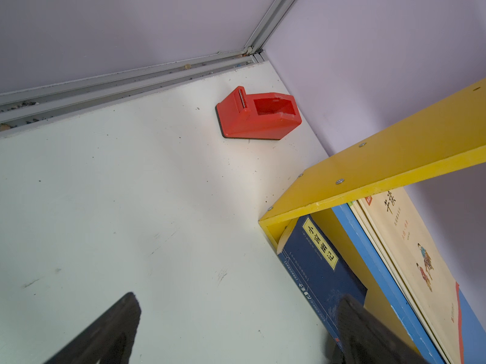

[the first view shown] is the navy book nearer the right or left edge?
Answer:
Right.
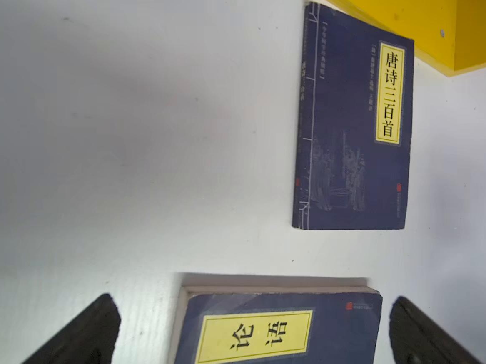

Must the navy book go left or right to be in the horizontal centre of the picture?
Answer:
Left.
